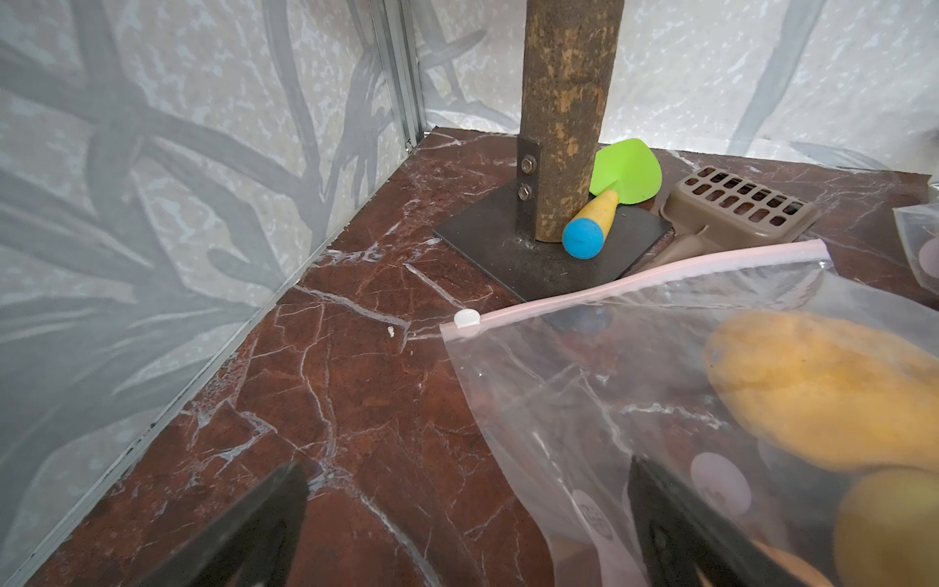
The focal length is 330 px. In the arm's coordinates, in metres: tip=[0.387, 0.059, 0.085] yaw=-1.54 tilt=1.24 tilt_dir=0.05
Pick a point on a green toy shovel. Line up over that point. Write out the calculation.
Green toy shovel: at (627, 169)
Going straight down, the gripper lands at: (479, 533)
Gap right in the picture ≈ 0.151 m
Gap up in the picture ≈ 0.265 m
Picture right, in the arm's axes = (cos(yaw), sin(yaw)) = (cos(-1.54), sin(-1.54)) = (0.031, -1.000)
Picture up, in the arm's axes = (-sin(yaw), cos(yaw)) = (1.000, 0.031)
Move = gap right × picture right + gap up × picture up = 0.151 × (0.031, -1.000) + 0.265 × (1.000, 0.031) = (0.270, -0.143) m
Target = tip + move = (0.387, 0.059) + (0.270, -0.143) = (0.657, -0.084) m
Length of the move = √(0.270² + (-0.143)²) = 0.306 m
Already lined up (within 0.02 m)? 0.306 ≥ 0.02, so no
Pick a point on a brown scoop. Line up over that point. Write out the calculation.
Brown scoop: at (737, 203)
Going straight down, the gripper lands at: (479, 533)
Gap right in the picture ≈ 0.203 m
Gap up in the picture ≈ 0.187 m
Picture right, in the arm's axes = (cos(yaw), sin(yaw)) = (cos(-1.54), sin(-1.54)) = (0.031, -1.000)
Picture up, in the arm's axes = (-sin(yaw), cos(yaw)) = (1.000, 0.031)
Move = gap right × picture right + gap up × picture up = 0.203 × (0.031, -1.000) + 0.187 × (1.000, 0.031) = (0.193, -0.197) m
Target = tip + move = (0.387, 0.059) + (0.193, -0.197) = (0.580, -0.138) m
Length of the move = √(0.193² + (-0.197)²) = 0.276 m
Already lined up (within 0.02 m)? 0.276 ≥ 0.02, so no
